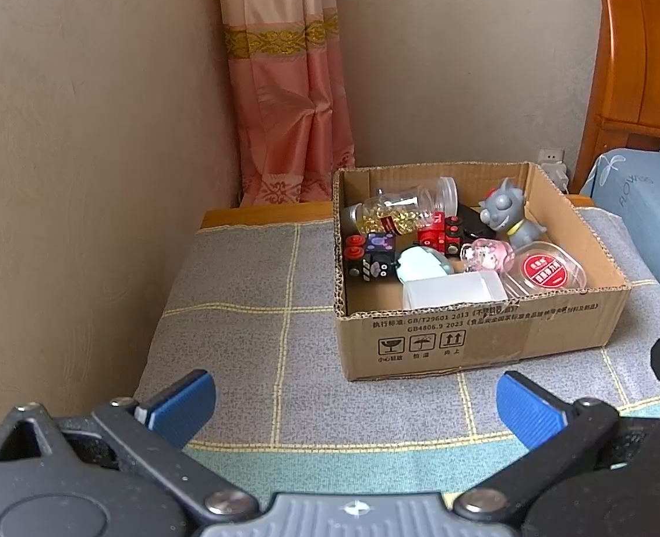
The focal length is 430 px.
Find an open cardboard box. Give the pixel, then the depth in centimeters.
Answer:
[478,341], 32.9 centimeters

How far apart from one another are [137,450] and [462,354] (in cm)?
30.3

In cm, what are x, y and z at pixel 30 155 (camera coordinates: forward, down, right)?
(30.0, -9.7, -26.0)

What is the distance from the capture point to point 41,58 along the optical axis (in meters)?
0.292

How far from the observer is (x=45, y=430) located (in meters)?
0.077

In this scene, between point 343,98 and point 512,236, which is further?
point 343,98

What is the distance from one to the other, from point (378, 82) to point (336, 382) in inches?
37.19

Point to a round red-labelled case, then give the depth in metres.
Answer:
(545, 274), 0.357 metres

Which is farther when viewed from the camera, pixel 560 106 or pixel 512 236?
pixel 560 106

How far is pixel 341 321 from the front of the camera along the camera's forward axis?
309 mm

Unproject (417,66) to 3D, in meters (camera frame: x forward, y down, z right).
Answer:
(1.049, -0.536, 0.227)

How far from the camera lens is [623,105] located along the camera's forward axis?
86.6 cm

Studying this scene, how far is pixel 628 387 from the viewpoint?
0.315 metres

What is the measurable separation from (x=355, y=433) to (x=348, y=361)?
5.7 cm

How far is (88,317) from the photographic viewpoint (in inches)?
15.53

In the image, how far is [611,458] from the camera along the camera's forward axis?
0.077 meters

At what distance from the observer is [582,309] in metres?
0.311

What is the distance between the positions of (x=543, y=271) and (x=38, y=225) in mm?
452

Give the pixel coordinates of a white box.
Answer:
[452,291]

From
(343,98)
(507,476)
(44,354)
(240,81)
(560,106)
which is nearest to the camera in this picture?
(507,476)

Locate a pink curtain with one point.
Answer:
(286, 55)

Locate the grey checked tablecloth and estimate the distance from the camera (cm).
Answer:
[245,335], 40.3 cm
